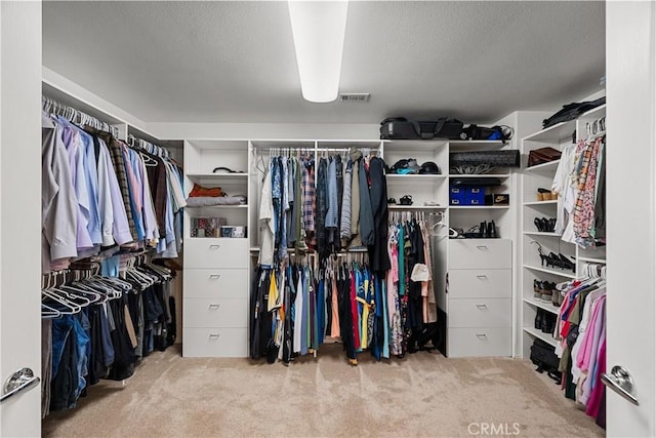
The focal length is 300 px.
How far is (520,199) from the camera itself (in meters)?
2.70

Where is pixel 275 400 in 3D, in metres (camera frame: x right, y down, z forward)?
(-0.36, 1.24, 2.03)

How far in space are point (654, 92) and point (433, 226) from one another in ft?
7.98

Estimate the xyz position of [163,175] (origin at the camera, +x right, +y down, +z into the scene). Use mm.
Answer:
(-1305, -342, 2367)

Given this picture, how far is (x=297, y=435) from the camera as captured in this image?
67.9 inches

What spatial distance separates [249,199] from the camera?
2.69 metres

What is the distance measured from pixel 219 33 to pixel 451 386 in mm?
2754

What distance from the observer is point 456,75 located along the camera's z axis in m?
2.04

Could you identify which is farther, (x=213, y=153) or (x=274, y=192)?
(x=213, y=153)

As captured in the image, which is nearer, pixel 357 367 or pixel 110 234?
pixel 110 234

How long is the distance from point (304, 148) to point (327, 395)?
2.05 meters

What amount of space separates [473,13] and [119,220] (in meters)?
2.21

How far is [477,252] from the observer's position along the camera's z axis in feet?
8.89

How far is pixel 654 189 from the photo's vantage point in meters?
0.60

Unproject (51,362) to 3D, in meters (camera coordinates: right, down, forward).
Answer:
(-1.48, 0.77, 1.60)

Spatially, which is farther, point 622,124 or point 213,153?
point 213,153

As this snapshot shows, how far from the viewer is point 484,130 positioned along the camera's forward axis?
2.77 m

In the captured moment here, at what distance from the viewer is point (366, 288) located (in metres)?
2.55

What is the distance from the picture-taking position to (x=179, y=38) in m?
1.64

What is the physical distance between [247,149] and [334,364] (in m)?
2.17

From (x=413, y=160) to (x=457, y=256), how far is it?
979 mm

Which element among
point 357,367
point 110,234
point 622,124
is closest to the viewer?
point 622,124

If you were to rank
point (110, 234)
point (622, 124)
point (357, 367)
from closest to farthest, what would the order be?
point (622, 124), point (110, 234), point (357, 367)
